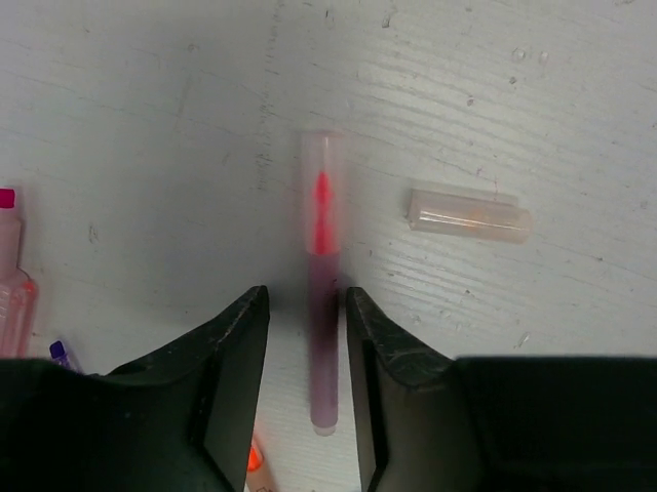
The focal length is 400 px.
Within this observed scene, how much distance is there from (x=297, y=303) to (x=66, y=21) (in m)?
0.115

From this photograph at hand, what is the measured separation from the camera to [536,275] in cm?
14.9

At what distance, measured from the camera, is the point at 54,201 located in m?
0.137

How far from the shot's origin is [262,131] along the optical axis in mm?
130

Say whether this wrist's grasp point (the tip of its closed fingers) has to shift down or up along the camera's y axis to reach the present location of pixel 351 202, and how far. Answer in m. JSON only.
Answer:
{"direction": "up", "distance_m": 0.033}

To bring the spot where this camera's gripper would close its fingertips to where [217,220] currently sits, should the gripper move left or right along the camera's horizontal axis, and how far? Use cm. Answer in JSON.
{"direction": "left", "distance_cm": 3.1}

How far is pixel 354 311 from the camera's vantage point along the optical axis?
0.391 feet

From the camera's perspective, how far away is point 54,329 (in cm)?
15.5

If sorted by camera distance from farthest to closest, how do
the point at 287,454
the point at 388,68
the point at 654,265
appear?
the point at 287,454
the point at 654,265
the point at 388,68

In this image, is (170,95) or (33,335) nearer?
(170,95)

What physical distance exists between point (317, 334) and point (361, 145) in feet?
0.238

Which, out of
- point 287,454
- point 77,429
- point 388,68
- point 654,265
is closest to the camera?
point 77,429

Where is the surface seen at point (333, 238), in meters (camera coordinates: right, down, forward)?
(0.004, -0.004, 0.142)

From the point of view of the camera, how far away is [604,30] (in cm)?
12.0

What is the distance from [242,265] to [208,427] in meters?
0.075

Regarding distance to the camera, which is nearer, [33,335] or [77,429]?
[77,429]

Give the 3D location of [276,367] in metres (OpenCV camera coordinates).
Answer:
(-0.018, 0.047, 0.163)

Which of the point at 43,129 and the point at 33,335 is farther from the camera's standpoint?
the point at 33,335

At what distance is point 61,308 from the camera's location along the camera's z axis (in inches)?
5.97

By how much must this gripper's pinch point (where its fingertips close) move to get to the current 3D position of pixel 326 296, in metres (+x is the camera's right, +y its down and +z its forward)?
(0.008, 0.001, 0.000)

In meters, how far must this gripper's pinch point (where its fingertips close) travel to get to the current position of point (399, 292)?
0.035

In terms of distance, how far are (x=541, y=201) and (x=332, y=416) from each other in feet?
0.388

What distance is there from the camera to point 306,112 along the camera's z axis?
128 millimetres

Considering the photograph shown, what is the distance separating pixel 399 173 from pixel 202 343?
0.084 meters

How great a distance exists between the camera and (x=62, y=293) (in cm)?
15.0

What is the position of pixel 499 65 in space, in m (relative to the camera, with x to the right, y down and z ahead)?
(0.055, -0.057, 0.123)

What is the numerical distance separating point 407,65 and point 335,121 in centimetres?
2.8
